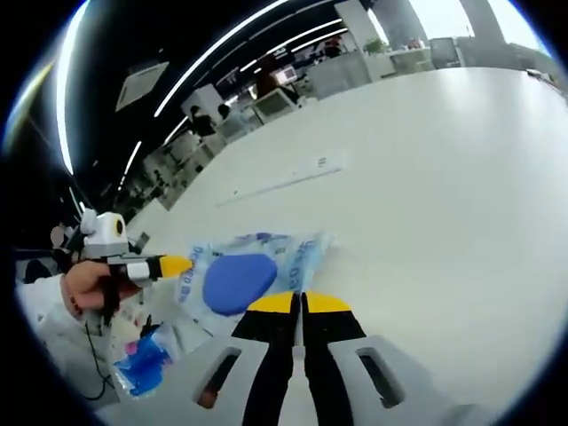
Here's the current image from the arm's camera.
- Is distance camera to point (193, 108) smaller than 1 metre?
= no
- What's the z-distance of point (343, 114) from the camera in m?
= 0.428
- Compute the norm of the vector from point (389, 111) to point (332, 71). [m]
= 1.116
- Compute the depth of point (233, 54) in camera coordinates. [m]
= 3.718
- What's the distance from my viewpoint to point (349, 153) in m?
= 0.277
- What's the length of the vector from point (343, 114) to point (349, 153) in m?
= 0.219
- Depth of point (384, 318) from the viewer in m?
= 0.102
